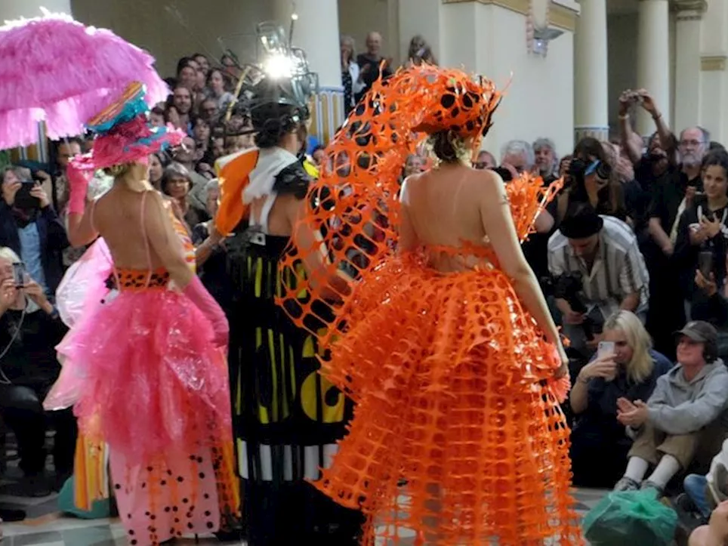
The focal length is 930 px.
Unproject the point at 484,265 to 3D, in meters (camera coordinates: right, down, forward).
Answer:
(0.38, -0.02, 2.97)

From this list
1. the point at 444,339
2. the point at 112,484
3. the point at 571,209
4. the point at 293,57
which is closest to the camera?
the point at 444,339

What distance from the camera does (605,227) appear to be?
4787 mm

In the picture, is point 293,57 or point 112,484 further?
point 112,484

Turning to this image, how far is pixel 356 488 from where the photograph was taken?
2.94 metres

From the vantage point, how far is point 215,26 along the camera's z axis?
10.6 metres

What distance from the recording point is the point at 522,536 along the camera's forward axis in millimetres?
2869

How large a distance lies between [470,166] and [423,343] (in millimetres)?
582

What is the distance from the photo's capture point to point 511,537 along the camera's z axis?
2867 mm

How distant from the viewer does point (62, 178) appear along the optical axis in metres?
5.81

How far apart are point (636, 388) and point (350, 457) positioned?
205cm

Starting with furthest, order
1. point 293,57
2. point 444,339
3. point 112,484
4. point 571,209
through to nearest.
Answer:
1. point 571,209
2. point 112,484
3. point 293,57
4. point 444,339

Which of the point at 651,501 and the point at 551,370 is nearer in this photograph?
the point at 551,370

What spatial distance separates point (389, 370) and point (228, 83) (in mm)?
5238

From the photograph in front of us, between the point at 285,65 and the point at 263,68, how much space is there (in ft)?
0.28

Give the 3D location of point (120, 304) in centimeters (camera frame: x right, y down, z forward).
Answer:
(-94, 12, 362)

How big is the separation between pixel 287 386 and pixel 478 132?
3.63 ft

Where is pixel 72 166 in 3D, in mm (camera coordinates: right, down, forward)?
(-1157, -422, 3696)

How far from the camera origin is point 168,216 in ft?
11.6

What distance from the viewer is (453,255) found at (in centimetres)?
297

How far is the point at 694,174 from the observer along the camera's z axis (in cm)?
613

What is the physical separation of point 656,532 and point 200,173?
389 cm
